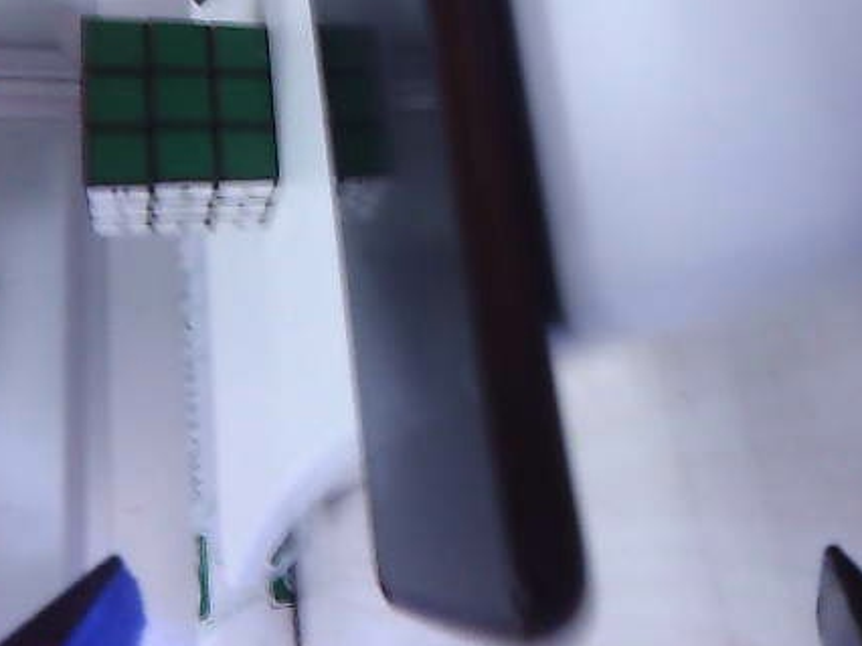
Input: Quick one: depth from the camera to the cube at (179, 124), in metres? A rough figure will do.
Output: Approx. 0.30 m
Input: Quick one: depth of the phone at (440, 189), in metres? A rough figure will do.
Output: Approx. 0.11 m
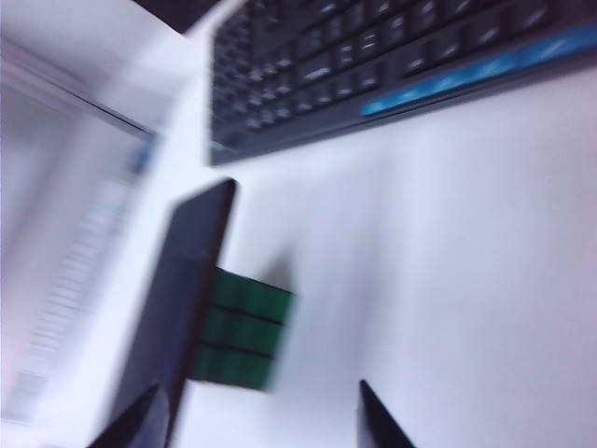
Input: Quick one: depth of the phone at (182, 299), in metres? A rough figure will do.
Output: Approx. 0.22 m
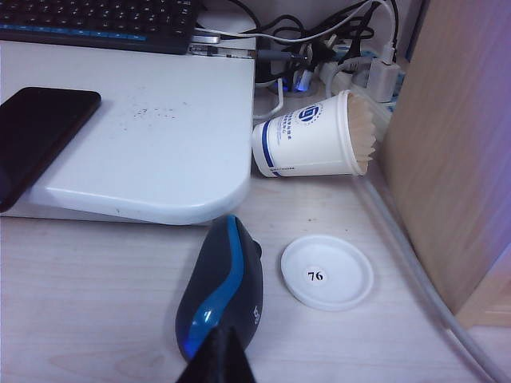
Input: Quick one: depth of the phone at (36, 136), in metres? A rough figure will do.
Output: Approx. 0.28 m
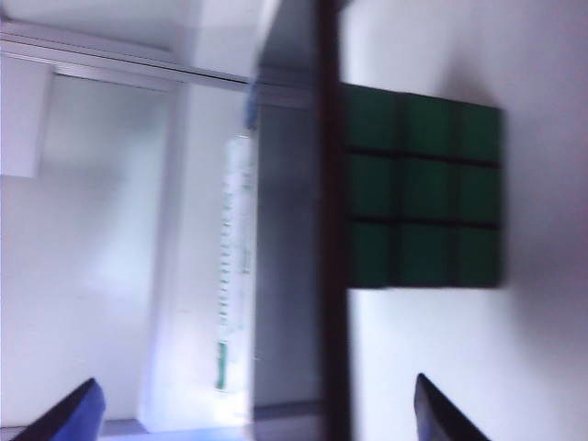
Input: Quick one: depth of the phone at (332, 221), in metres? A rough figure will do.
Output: Approx. 0.10 m
